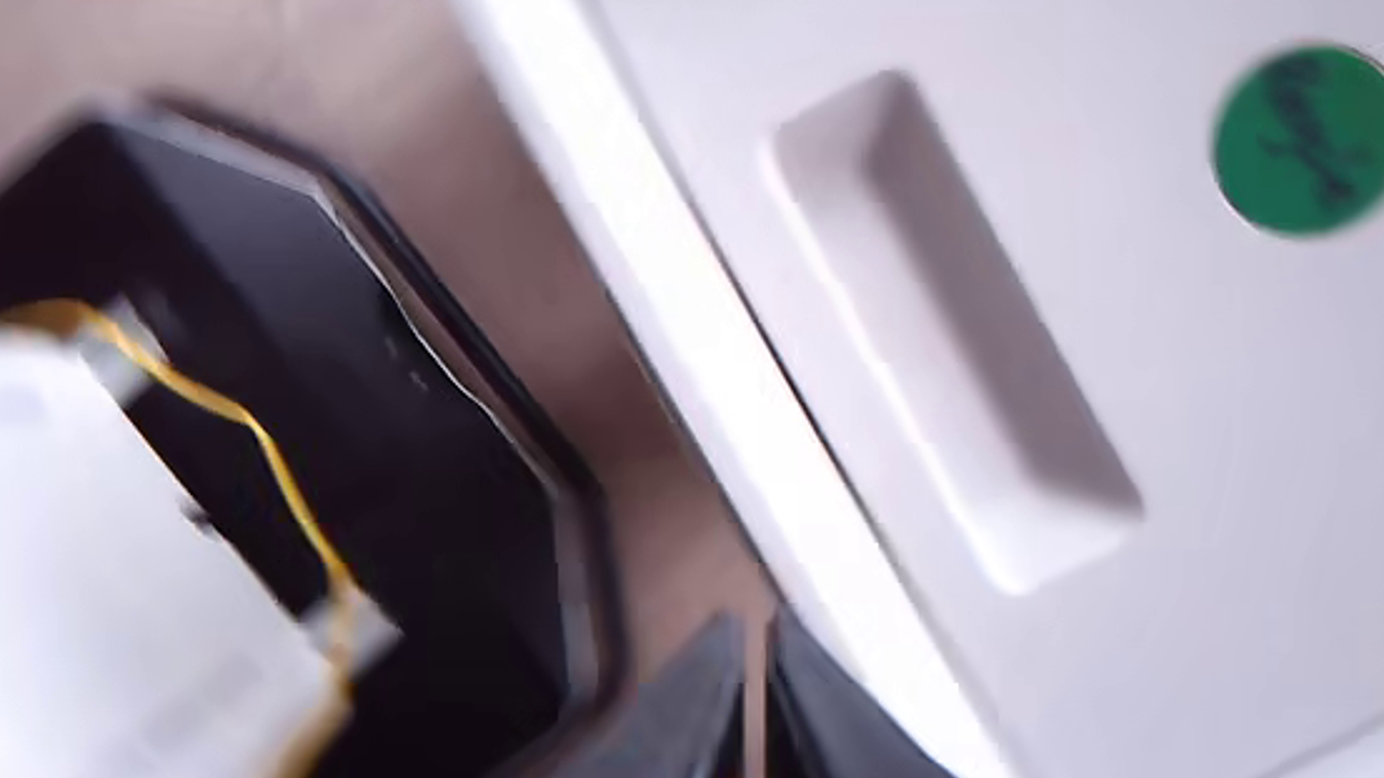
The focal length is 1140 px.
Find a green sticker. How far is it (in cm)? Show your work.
Position in the image: (1310, 141)
Edges: (1311, 48), (1311, 233)
Span in pixels = 233 - 48 = 185 px
Actual span ≈ 3.4 cm
Depth = focal length × actual span / span in pixels = 1140 × 3.4 / 185 = 21.0 cm
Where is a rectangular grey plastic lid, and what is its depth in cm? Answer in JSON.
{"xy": [1127, 476], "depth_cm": 21.8}
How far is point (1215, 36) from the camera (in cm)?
21.3
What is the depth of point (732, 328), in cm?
21.2
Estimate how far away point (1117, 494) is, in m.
0.219
